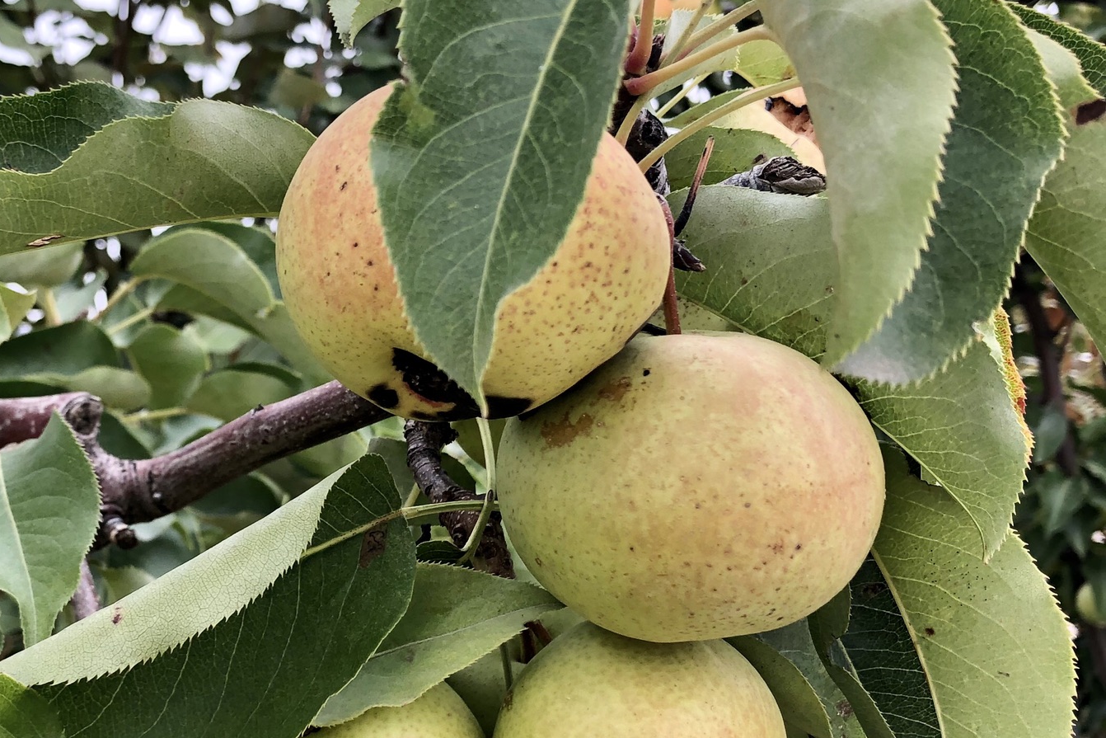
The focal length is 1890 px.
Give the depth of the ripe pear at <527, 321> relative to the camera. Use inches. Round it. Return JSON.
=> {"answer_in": 12}
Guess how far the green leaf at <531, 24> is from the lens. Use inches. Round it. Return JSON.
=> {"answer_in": 11}
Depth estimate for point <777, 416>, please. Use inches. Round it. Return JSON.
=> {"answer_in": 13}
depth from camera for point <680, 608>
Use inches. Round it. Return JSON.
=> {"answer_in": 13}
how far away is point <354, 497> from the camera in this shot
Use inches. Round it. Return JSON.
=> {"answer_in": 14}
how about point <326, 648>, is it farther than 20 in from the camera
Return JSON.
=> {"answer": false}
